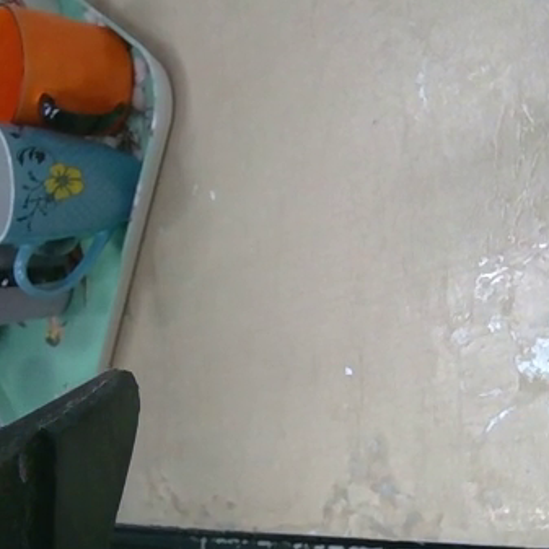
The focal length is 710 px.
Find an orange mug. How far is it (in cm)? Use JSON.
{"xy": [52, 62], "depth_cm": 48.1}
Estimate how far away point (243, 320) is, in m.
0.472
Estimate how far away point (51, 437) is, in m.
0.106
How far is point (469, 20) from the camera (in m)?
0.331
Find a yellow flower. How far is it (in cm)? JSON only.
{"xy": [62, 181], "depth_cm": 47.5}
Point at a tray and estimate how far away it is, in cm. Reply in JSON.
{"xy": [30, 372], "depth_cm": 72.3}
